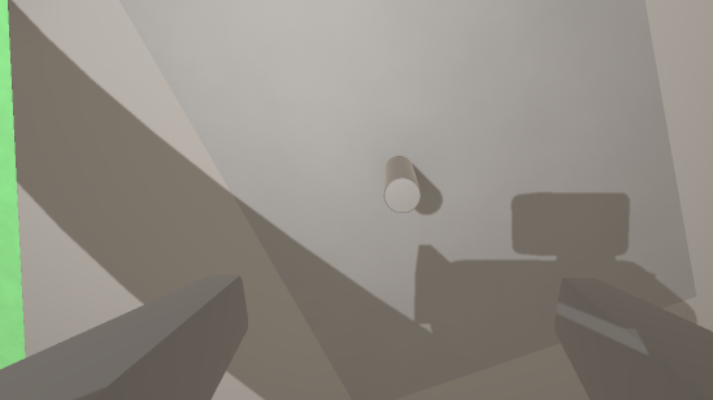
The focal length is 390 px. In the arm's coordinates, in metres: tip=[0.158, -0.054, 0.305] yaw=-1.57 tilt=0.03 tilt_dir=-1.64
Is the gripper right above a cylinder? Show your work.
Cylinder: pixel (400, 185)
Where the gripper would land: (391, 150)
Offset right in the image: about 0.005 m
Offset up in the image: about -0.010 m
Image right, in the arm's axes = (cos(yaw), sin(yaw)) = (cos(-1.57), sin(-1.57)) = (0.001, -1.000)
Image up, in the arm's axes = (-sin(yaw), cos(yaw)) = (1.000, 0.001)
Move = offset right * image right + offset up * image up = 0.005 * (0.001, -1.000) + (-0.010) * (1.000, 0.001) = (-0.010, -0.005) m
Goal = tip + move = (0.158, -0.054) + (-0.010, -0.005) = (0.148, -0.059) m
Distance to move = sqrt((-0.010)^2 + (-0.005)^2) = 0.011 m
Lined up (within 0.02 m)? 0.011 < 0.02, so yes
